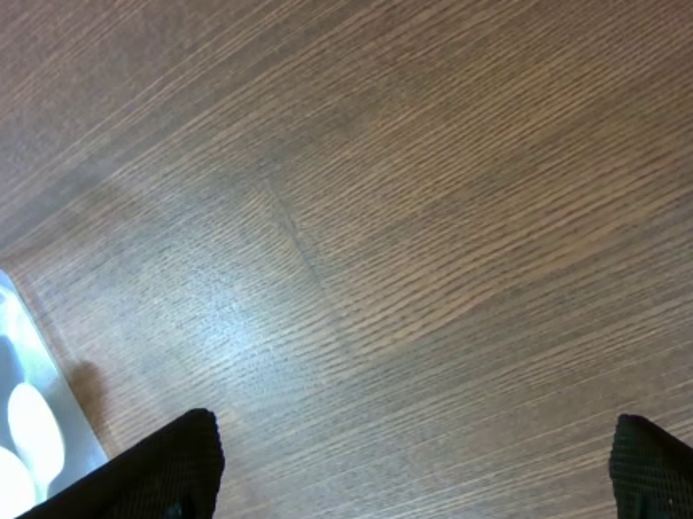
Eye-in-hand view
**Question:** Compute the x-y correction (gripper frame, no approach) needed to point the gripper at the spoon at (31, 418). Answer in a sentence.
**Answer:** Shift 20.6 cm left and 12.8 cm down.

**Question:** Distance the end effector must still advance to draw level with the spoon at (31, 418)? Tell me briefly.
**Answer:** 13.9 cm in the pointing direction.

